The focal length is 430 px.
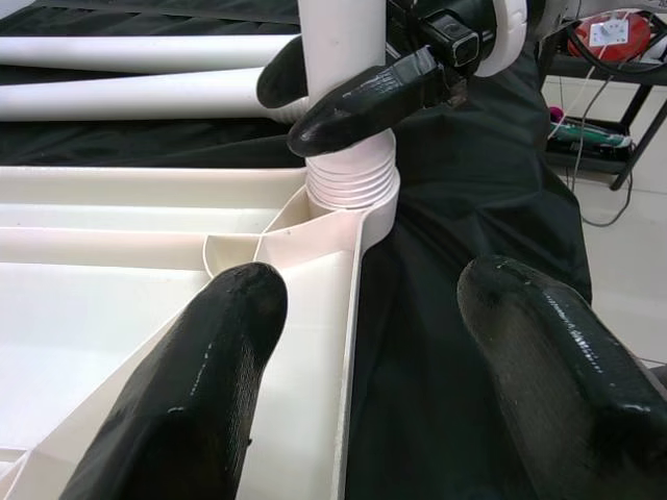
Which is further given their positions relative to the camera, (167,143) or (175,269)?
(167,143)

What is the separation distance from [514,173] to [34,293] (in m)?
0.304

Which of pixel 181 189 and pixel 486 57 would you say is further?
pixel 181 189

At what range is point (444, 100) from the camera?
188 millimetres

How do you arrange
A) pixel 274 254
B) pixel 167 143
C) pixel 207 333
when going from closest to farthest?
pixel 207 333 < pixel 274 254 < pixel 167 143

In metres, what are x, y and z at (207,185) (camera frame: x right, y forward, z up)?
(-0.080, 0.262, 0.040)

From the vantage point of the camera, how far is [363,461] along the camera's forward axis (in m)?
0.177

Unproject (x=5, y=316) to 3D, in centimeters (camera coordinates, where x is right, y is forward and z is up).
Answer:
(-18.2, 23.1, -3.6)

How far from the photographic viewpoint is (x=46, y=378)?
0.203 m

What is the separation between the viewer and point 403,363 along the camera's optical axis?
8.10 inches

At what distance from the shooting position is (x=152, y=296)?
229mm

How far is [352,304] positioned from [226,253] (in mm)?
75

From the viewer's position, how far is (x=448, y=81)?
0.183 m

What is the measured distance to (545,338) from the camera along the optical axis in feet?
0.222

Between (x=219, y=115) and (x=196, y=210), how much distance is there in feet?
0.330

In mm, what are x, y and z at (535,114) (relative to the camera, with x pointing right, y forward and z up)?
(155, 331, 107)

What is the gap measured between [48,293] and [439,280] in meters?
0.220

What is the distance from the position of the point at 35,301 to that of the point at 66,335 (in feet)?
0.118

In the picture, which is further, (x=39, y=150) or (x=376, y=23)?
(x=39, y=150)

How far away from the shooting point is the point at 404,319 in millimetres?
221

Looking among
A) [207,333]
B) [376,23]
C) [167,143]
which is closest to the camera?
[207,333]

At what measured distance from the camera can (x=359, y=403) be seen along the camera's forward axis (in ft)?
0.636

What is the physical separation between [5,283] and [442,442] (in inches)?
10.06
